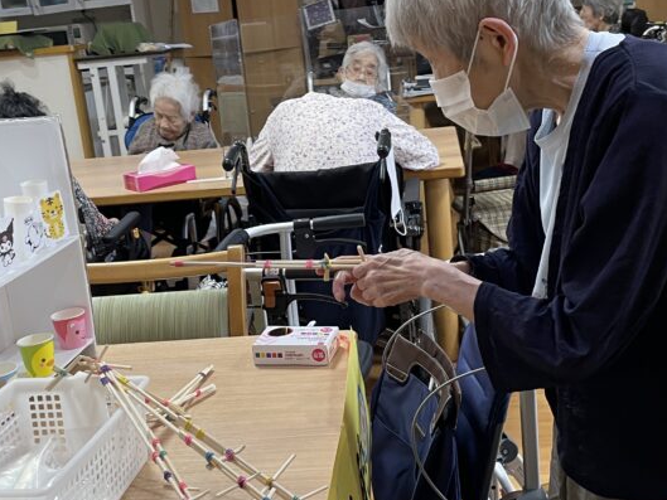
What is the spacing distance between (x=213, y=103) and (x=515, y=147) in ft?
6.06

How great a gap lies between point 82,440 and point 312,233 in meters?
1.31

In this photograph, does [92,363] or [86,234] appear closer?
[92,363]

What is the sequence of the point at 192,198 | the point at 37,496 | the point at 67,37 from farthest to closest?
1. the point at 67,37
2. the point at 192,198
3. the point at 37,496

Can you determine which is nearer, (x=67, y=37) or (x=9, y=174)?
(x=9, y=174)

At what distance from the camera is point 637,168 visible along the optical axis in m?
1.04

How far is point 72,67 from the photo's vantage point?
5.25m

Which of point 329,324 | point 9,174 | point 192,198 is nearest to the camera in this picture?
point 9,174

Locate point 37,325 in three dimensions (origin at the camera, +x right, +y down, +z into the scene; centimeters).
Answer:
(-62, 16, 188)

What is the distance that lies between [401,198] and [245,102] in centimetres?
221

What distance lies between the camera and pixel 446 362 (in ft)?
5.01

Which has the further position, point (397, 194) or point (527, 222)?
point (397, 194)

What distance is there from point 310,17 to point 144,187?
269cm

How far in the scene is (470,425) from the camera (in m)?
1.61

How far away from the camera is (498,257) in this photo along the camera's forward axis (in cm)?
152

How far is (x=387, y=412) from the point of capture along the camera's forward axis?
1634mm

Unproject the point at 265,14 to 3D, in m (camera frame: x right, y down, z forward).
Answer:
(-0.57, -1.95, 7.59)

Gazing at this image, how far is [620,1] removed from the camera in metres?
5.23

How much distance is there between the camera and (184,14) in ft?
25.8

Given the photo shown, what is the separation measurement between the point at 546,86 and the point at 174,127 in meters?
3.40

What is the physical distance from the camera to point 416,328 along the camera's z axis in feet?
6.11

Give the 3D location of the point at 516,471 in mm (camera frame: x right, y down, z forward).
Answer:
(473, 575, 2358)

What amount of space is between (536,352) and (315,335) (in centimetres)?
63
